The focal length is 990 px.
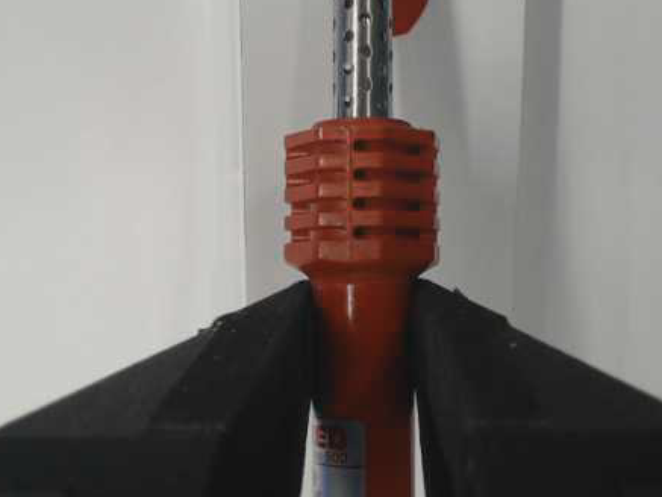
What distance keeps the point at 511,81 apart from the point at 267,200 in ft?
0.179

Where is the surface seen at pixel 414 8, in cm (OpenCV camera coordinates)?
(1.6, -4.5, 18.6)

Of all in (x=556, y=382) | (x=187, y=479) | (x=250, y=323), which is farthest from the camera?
(x=250, y=323)

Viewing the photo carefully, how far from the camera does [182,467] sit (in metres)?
0.077

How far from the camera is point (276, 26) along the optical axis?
0.190 m

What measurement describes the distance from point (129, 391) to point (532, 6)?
0.469 ft

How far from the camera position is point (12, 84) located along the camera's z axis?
0.201m

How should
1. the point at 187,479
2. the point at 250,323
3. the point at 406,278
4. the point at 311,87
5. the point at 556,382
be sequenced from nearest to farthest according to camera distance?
the point at 187,479
the point at 556,382
the point at 250,323
the point at 406,278
the point at 311,87

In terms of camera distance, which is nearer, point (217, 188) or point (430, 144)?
point (430, 144)

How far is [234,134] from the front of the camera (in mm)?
205

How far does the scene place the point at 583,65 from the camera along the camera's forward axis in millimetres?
213

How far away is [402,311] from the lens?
153 mm

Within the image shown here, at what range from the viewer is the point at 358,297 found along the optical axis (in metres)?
0.152

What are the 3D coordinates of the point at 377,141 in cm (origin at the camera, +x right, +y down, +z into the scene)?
(0.7, -1.6, 15.0)

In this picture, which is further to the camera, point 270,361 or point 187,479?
point 270,361

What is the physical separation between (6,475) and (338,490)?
0.270ft

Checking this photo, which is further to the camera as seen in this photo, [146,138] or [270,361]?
[146,138]

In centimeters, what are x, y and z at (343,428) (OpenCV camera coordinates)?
(0.2, 2.8, 15.2)

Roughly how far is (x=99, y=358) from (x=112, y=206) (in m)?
0.033

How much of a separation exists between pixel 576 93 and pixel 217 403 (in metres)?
0.146

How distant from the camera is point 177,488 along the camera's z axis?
7.5cm

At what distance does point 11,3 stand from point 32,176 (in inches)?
1.35

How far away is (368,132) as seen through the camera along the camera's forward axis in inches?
5.89
